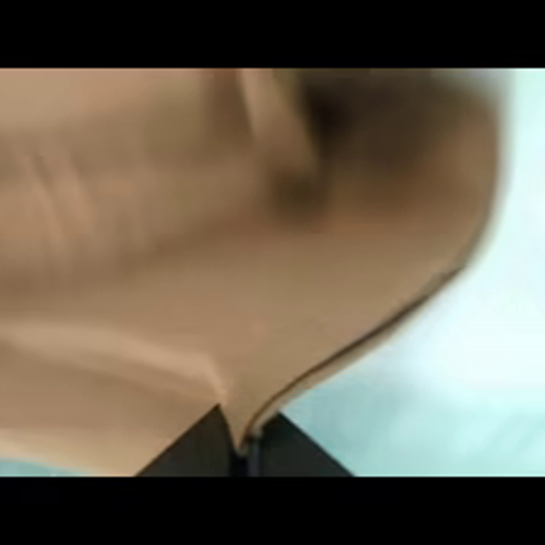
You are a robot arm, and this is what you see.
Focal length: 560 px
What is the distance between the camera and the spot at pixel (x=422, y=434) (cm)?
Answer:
32.9 cm
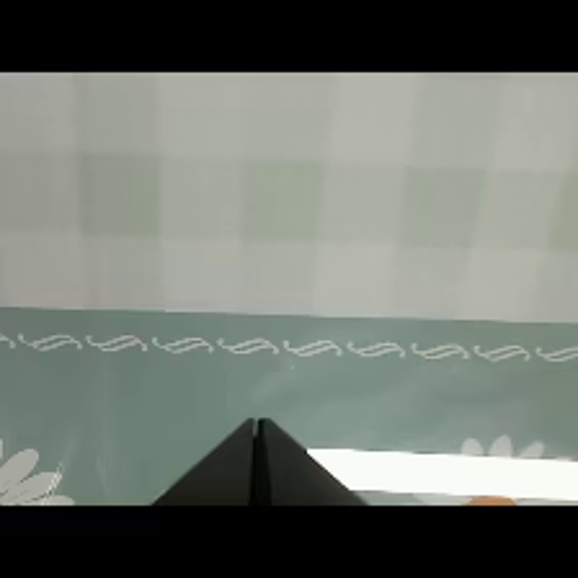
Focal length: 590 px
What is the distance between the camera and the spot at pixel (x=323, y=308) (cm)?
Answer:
33.8 cm
